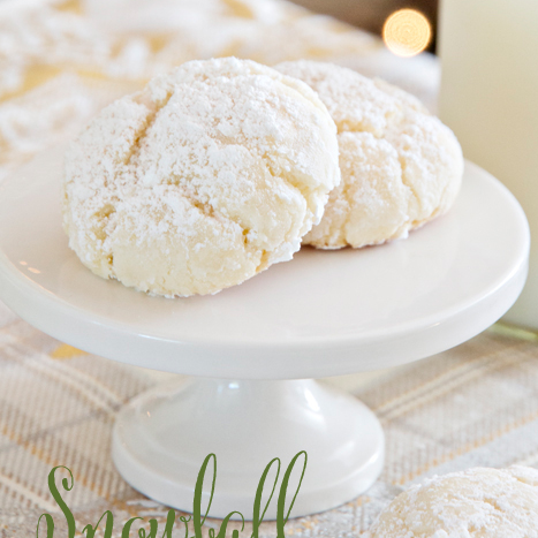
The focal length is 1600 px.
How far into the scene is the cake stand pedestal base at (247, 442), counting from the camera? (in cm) 30.7 centimetres
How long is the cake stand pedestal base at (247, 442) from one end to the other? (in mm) 52 millimetres
